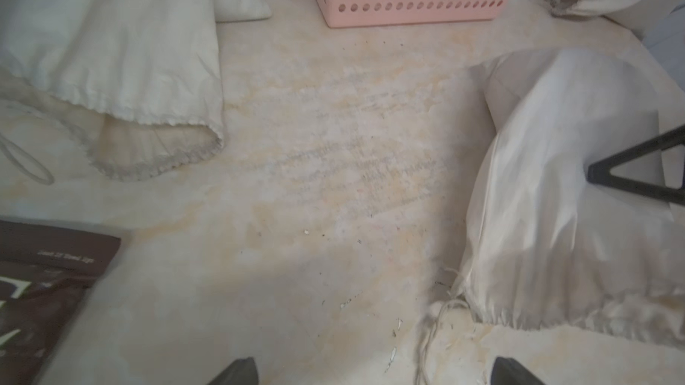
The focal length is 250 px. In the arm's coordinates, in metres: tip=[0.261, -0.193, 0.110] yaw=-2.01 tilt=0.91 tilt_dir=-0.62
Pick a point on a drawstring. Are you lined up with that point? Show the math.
Drawstring: pixel (425, 354)
Going straight down, the gripper lands at: (337, 354)
Error right in the picture ≈ 0.067 m
Error up in the picture ≈ -0.001 m
Picture right, in the arm's axes = (cos(yaw), sin(yaw)) = (cos(-2.01), sin(-2.01)) = (-0.425, -0.905)
Picture up, in the arm's axes = (-sin(yaw), cos(yaw)) = (0.905, -0.425)
Move = error right · picture right + error up · picture up = 0.067 · (-0.425, -0.905) + (-0.001) · (0.905, -0.425) = (-0.029, -0.060) m
Goal = tip + move = (0.261, -0.193) + (-0.029, -0.060) = (0.232, -0.253) m
Length of the move = √((-0.029)² + (-0.060)²) = 0.067 m
Lined up (within 0.02 m)? 0.067 ≥ 0.02, so no
